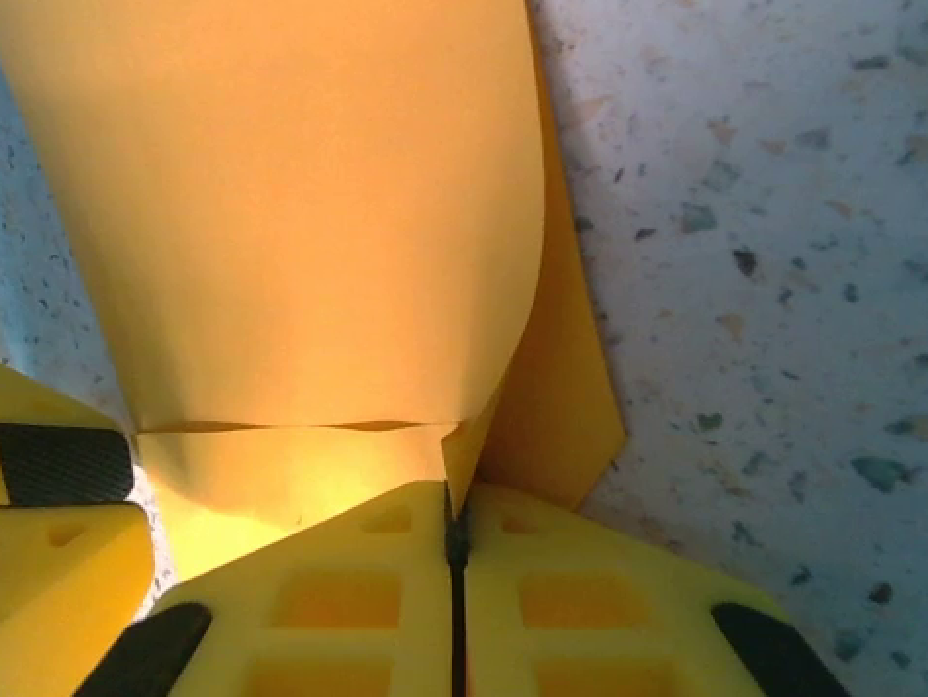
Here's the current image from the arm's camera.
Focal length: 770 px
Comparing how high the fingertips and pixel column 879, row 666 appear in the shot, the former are higher.
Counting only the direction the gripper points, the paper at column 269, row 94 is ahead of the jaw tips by 0.024 m.
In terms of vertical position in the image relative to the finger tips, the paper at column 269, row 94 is further up.
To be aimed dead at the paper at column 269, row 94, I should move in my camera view up.
